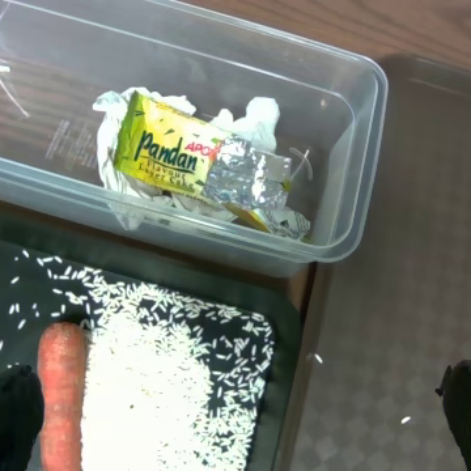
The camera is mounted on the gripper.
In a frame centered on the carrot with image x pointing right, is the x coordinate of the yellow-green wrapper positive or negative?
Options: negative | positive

positive

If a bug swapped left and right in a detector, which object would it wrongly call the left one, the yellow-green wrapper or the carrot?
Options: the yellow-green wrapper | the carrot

the yellow-green wrapper

